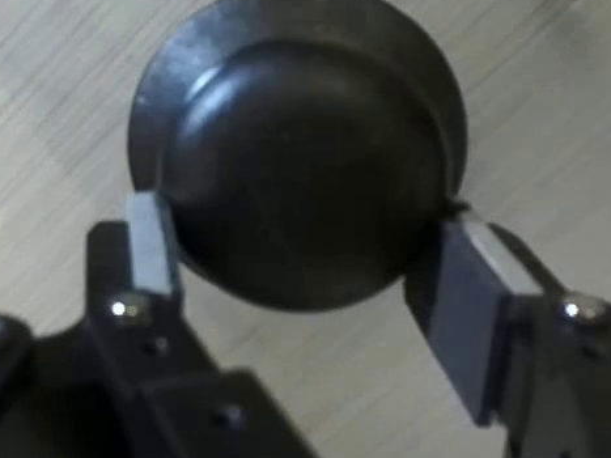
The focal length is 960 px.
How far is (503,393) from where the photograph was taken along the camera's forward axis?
14.6cm

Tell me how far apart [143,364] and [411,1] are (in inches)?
6.66

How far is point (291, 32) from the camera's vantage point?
15.9 cm

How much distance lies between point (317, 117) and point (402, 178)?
0.017m

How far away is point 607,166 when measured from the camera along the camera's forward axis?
27.9 centimetres

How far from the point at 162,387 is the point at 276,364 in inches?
7.57

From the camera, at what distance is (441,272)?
0.165m

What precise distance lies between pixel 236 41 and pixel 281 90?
13 millimetres

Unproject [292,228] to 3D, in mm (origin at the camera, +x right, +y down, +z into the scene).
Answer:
(-2, 0, 160)

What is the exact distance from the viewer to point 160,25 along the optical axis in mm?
256

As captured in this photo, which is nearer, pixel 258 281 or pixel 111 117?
pixel 258 281

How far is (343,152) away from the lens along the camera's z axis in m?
0.157

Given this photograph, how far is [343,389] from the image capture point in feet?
0.981

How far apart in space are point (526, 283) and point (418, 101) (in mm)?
34

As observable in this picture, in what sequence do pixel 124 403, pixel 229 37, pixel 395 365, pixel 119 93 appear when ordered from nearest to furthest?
pixel 124 403 < pixel 229 37 < pixel 119 93 < pixel 395 365

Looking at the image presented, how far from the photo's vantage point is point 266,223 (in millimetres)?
160

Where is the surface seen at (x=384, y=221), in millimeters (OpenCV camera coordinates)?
(12, -1, 162)

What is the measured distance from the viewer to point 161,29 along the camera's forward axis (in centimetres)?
25.7

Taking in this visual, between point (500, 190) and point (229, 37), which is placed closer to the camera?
point (229, 37)

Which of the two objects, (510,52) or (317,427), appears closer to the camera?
(510,52)

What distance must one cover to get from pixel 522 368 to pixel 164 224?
0.184 ft

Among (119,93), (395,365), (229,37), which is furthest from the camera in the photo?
(395,365)

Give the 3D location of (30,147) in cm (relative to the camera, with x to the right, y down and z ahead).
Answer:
(-7.8, -2.3, 26.6)
